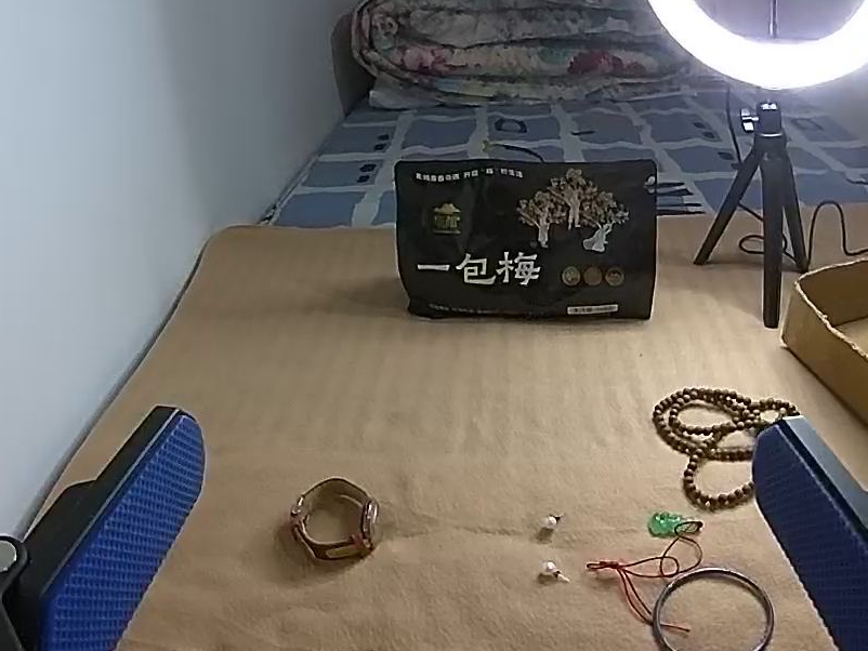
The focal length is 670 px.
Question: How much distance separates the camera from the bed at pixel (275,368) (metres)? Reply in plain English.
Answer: The depth of the bed at pixel (275,368) is 0.561 metres.

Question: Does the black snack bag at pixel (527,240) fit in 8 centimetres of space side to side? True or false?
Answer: false

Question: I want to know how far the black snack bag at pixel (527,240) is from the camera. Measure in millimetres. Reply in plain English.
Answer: The z-distance from the camera to the black snack bag at pixel (527,240) is 603 millimetres.

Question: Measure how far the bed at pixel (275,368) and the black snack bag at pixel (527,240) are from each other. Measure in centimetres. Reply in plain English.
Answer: The direct distance between the bed at pixel (275,368) and the black snack bag at pixel (527,240) works out to 25.3 centimetres.

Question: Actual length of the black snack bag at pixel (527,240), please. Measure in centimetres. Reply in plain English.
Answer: The span of the black snack bag at pixel (527,240) along its longest direction is 23.8 centimetres.

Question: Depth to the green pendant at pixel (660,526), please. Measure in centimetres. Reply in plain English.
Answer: Along the camera's viewing axis, the green pendant at pixel (660,526) is 38.7 centimetres out.

